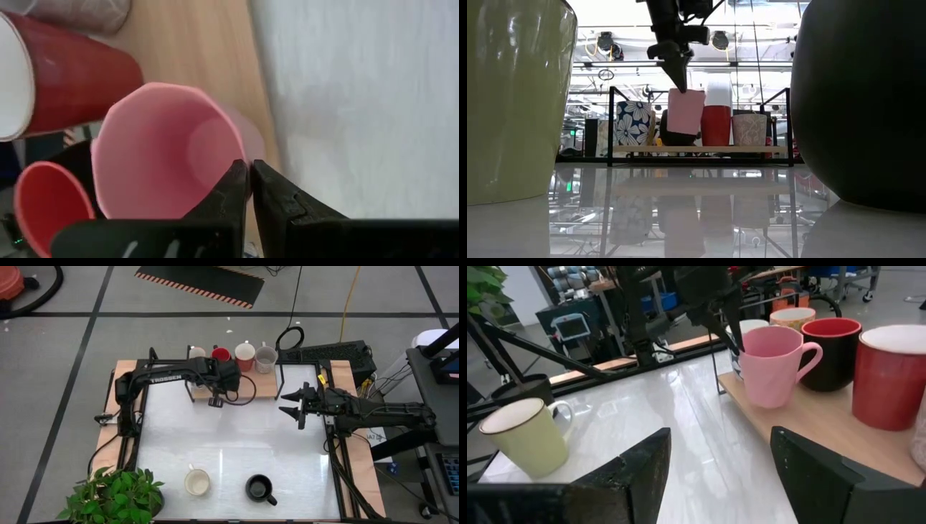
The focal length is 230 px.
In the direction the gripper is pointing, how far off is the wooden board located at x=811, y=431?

roughly 7.8 inches

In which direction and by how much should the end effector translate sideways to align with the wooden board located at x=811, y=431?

right 6.0 inches

